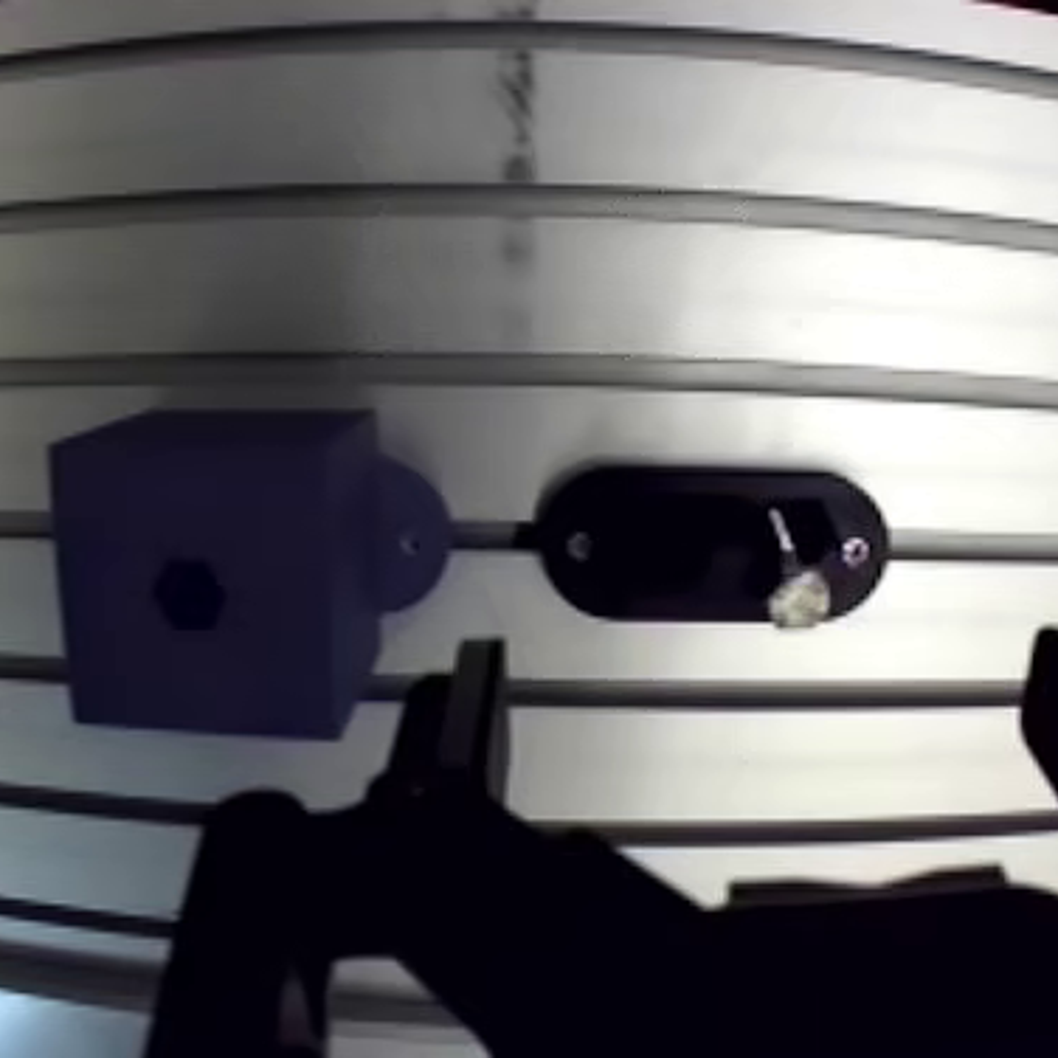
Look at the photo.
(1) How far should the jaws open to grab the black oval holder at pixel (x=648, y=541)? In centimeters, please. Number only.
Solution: 4.5
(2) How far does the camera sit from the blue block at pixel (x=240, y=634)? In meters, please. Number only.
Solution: 0.257
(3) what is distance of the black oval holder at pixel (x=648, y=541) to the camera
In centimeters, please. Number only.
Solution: 31.3
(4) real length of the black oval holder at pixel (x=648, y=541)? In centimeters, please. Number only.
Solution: 10.9
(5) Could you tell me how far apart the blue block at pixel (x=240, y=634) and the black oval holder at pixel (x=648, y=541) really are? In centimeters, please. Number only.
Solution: 12.0
